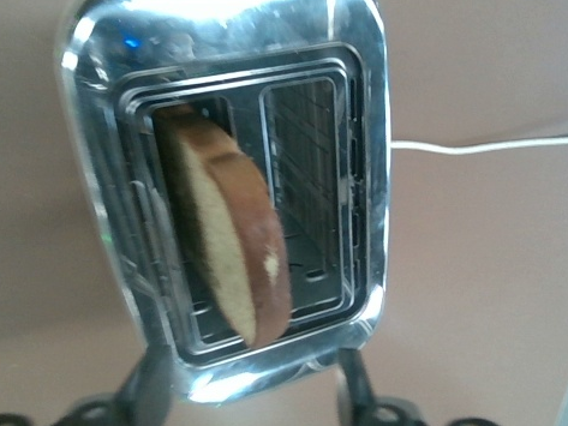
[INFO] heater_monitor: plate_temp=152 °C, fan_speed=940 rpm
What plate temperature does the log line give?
The log line gives a plate temperature of 152 °C.

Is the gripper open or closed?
The gripper is open.

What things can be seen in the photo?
Toaster, bread, white cord, gripper fingers

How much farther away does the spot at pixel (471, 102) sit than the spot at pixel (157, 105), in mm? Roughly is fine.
Something like 271 mm.

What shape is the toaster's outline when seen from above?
Rectangle with rounded corners

